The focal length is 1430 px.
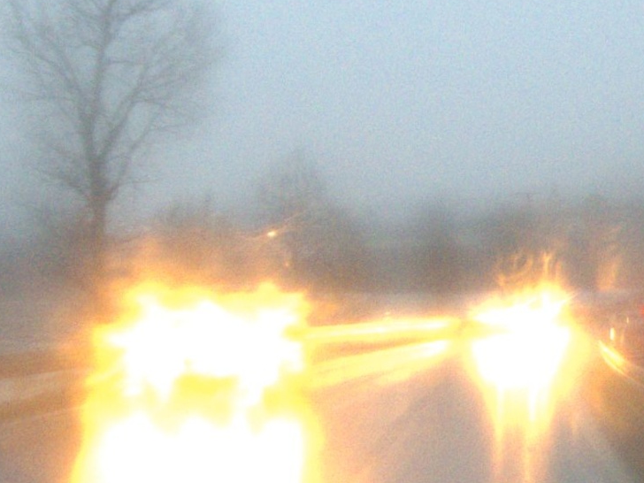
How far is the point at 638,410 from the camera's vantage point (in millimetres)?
20243

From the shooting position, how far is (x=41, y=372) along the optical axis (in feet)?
65.7

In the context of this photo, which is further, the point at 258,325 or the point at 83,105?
the point at 83,105

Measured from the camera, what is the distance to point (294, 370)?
66.7 feet

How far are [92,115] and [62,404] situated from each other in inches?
1872

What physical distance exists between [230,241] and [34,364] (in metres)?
31.0

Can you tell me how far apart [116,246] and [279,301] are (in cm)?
4598

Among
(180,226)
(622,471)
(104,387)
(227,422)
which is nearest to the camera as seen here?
(622,471)

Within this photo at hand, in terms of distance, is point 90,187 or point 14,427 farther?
point 90,187

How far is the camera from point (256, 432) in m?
19.5

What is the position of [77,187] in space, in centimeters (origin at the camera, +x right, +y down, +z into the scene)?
(-1099, -228, 6587)

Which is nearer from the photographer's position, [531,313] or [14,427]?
[14,427]

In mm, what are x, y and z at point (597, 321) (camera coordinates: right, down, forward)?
(4832, 1338, 24781)

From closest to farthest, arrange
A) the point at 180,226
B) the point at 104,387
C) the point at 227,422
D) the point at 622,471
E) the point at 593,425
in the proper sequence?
1. the point at 622,471
2. the point at 593,425
3. the point at 227,422
4. the point at 104,387
5. the point at 180,226

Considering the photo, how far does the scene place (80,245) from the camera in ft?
215

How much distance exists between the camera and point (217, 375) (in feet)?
63.7

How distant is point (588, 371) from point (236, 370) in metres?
7.94

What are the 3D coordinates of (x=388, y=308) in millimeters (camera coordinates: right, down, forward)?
(2327, 2225, 49536)

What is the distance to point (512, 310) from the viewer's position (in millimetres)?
63736

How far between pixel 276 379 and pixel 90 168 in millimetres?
48217

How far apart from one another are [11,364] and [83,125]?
4956cm

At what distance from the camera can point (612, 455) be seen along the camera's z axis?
1439cm

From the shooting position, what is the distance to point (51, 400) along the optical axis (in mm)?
21423
